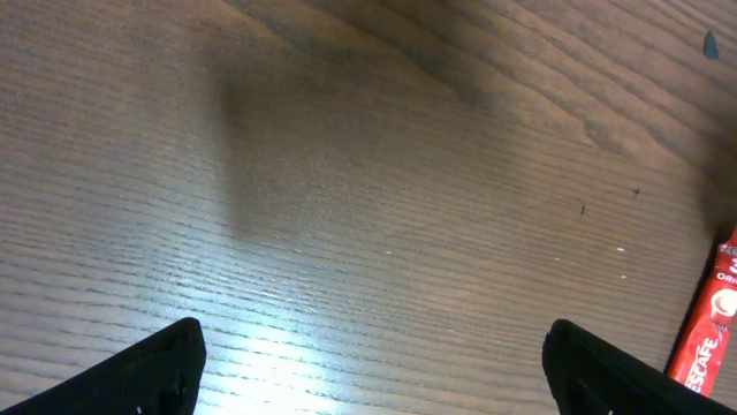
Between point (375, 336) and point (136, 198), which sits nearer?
point (136, 198)

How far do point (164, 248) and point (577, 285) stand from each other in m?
0.225

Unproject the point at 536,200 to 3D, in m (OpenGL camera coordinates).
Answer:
(0.092, 0.004, -0.208)

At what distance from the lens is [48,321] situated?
0.162m

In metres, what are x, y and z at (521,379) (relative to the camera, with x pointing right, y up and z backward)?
(0.089, -0.102, -0.221)

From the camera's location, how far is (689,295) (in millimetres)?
243

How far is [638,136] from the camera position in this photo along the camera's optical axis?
0.716 feet

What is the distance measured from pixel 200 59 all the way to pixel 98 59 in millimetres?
40

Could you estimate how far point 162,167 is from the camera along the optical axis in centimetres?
16.4

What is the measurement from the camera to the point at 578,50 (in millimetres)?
202

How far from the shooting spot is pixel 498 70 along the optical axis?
194 mm

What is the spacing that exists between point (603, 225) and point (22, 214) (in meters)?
0.292

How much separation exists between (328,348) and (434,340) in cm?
5.8

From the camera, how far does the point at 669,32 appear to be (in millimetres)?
214

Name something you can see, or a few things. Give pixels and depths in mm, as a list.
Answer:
- sachet [708,334]: 244 mm

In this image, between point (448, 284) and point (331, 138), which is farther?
point (448, 284)

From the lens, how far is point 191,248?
0.171 meters

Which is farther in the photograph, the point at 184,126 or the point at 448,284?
the point at 448,284
